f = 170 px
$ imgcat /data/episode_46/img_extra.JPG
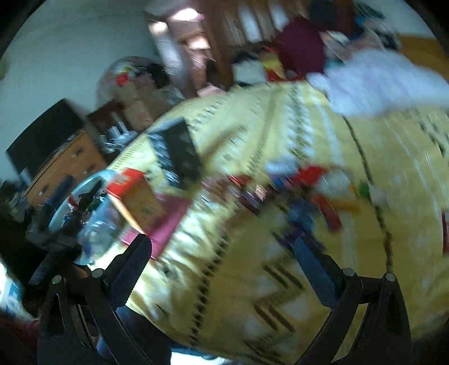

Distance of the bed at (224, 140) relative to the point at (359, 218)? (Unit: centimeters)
51.8 cm

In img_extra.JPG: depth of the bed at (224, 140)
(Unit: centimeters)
63.5 cm

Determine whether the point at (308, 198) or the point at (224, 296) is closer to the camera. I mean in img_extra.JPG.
the point at (224, 296)

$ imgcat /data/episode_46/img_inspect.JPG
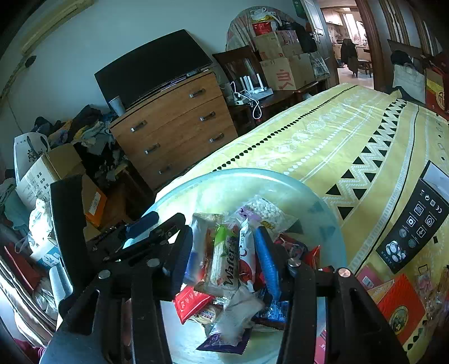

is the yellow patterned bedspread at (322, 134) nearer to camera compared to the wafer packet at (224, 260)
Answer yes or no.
no

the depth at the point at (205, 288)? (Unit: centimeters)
19.6 cm

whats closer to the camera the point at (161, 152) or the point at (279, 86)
the point at (161, 152)

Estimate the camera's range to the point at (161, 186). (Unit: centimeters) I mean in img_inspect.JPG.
118.6 cm

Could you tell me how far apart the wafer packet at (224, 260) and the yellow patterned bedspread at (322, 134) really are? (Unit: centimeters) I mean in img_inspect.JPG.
53.6 cm

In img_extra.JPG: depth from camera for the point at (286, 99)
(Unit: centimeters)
81.2 cm

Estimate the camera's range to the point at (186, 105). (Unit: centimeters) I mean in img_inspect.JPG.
101.1 cm

